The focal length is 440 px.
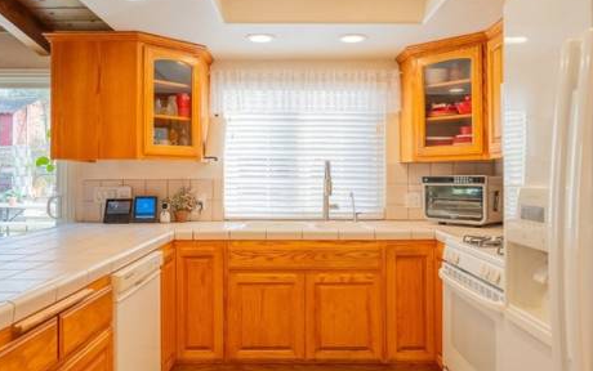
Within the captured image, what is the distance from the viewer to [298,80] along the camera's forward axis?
324 cm

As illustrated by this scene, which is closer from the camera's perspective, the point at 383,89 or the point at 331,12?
the point at 331,12

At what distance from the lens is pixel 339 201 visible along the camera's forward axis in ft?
10.9

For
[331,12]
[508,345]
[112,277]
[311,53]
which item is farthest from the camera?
[311,53]

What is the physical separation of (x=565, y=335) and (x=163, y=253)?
1980 millimetres

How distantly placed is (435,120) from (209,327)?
2.00 meters

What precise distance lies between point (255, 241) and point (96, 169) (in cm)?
142

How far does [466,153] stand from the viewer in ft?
9.28

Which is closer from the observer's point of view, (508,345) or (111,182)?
(508,345)

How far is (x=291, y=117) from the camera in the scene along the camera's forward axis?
3.34m

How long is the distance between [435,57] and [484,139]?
2.12 feet

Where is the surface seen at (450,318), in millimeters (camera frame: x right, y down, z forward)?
(768, 668, 2153)

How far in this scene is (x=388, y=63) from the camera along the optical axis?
327cm

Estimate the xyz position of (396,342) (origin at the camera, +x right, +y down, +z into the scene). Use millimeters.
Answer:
(598, 940, 2577)

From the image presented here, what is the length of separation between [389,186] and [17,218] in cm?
275

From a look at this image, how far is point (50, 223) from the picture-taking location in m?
3.17

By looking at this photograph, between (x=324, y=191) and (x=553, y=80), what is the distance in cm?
230

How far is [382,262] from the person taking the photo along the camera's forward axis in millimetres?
2610

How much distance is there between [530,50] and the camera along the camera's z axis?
1.05m

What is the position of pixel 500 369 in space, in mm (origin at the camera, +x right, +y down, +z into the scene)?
(587, 530, 1237)

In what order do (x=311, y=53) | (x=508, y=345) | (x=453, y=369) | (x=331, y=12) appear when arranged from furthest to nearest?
(x=311, y=53)
(x=331, y=12)
(x=453, y=369)
(x=508, y=345)

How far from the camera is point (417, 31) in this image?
8.85ft

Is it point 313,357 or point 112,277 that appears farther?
point 313,357
